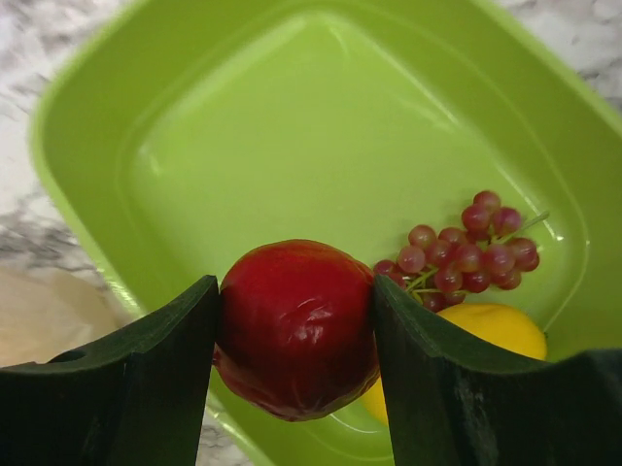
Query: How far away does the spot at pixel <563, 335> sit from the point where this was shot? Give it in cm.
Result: ~24.7 centimeters.
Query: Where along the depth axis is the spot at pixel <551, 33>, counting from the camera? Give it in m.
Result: ~0.313 meters.
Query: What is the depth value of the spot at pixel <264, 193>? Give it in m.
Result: ~0.296 meters.
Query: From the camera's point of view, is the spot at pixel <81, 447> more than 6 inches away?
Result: No.
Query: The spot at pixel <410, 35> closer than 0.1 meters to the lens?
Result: No.
